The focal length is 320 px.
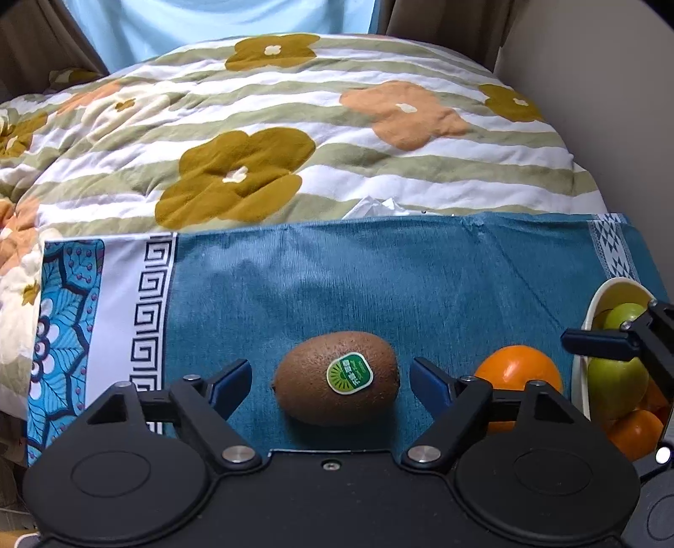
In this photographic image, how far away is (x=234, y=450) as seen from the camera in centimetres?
6.3

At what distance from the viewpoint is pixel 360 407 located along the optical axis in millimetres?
148

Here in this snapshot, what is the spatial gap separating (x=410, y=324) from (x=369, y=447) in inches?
3.22

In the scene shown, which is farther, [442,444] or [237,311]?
[237,311]

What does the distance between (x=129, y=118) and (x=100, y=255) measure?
647 mm

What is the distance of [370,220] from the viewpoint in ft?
0.761

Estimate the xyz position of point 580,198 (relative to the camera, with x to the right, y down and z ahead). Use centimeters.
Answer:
(56.9, -21.5, 52.9)

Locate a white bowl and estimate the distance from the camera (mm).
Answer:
[598,304], 178 mm

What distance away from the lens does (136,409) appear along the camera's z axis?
0.075 meters

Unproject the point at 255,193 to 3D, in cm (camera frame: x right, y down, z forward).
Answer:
(-12.7, -16.4, 49.3)

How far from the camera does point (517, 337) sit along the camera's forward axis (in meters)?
0.198

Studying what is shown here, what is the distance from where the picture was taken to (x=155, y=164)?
522 mm

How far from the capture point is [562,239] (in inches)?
9.67

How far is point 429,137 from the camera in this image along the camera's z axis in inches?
23.28

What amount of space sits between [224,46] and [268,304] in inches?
39.63

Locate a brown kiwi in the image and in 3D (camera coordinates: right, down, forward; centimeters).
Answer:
(337, 378), at (0.3, 4.1, 14.6)

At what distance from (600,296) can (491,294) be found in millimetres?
97

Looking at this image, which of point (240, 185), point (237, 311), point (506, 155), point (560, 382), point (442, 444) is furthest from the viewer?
point (506, 155)

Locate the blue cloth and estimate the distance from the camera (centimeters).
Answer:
(379,274), 21.3 centimeters

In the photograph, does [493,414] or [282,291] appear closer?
[493,414]
